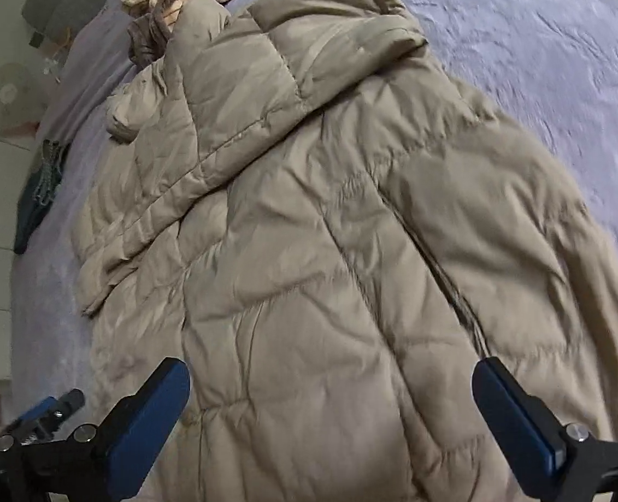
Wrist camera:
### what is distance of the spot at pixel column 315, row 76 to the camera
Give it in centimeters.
19.1 cm from the camera.

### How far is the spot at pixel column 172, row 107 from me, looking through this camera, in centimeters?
It's roughly 30.9 cm from the lens.

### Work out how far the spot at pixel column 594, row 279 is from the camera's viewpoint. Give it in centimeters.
I'd estimate 11.0 cm.

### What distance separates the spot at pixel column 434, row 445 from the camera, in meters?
Its depth is about 0.128 m.

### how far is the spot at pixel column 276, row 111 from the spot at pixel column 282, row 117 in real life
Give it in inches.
0.3 in

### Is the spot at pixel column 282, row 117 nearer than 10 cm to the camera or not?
no

